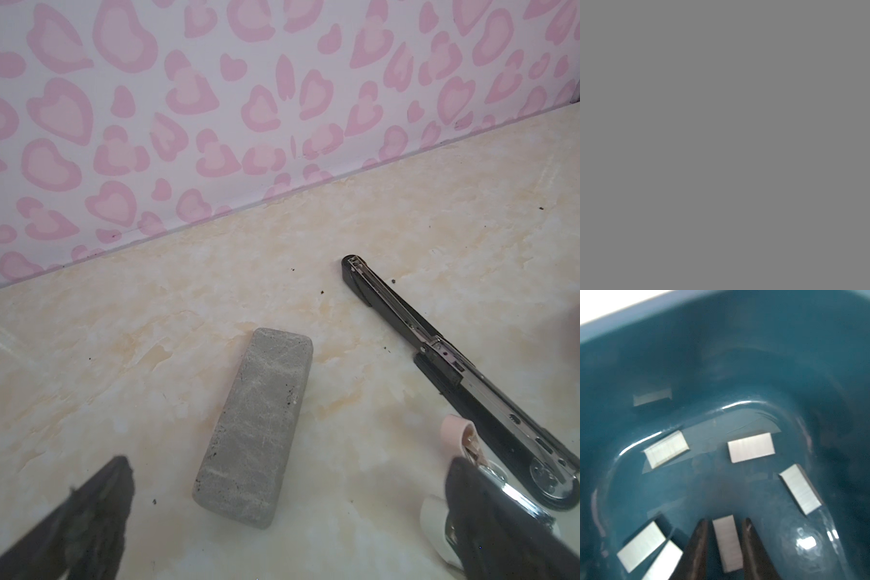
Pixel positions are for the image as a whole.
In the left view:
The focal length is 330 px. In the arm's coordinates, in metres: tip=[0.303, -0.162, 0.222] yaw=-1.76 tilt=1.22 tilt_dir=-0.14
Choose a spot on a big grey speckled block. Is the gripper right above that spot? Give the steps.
Big grey speckled block: pixel (255, 426)
Where the gripper would land: (318, 563)
Gap right in the picture ~ -0.047 m
Gap up in the picture ~ 0.086 m
Picture right, in the arm's axes = (cos(yaw), sin(yaw)) = (cos(-1.76), sin(-1.76)) = (-0.188, -0.982)
Picture up, in the arm's axes = (-sin(yaw), cos(yaw)) = (0.982, -0.188)
Move = gap right * picture right + gap up * picture up = -0.047 * (-0.188, -0.982) + 0.086 * (0.982, -0.188) = (0.093, 0.030) m
Target = tip + move = (0.303, -0.162) + (0.093, 0.030) = (0.396, -0.132) m
Distance to move = sqrt(0.093**2 + 0.030**2) = 0.098 m
Lined up (within 0.02 m)? 0.098 >= 0.02, so no
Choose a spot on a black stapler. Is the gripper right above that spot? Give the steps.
Black stapler: pixel (436, 346)
Where the gripper would land: (318, 563)
Gap right in the picture ~ 0.129 m
Gap up in the picture ~ 0.152 m
Picture right, in the arm's axes = (cos(yaw), sin(yaw)) = (cos(-1.76), sin(-1.76)) = (-0.188, -0.982)
Picture up, in the arm's axes = (-sin(yaw), cos(yaw)) = (0.982, -0.188)
Move = gap right * picture right + gap up * picture up = 0.129 * (-0.188, -0.982) + 0.152 * (0.982, -0.188) = (0.125, -0.155) m
Target = tip + move = (0.303, -0.162) + (0.125, -0.155) = (0.428, -0.317) m
Distance to move = sqrt(0.125**2 + (-0.155)**2) = 0.199 m
Lined up (within 0.02 m)? 0.199 >= 0.02, so no
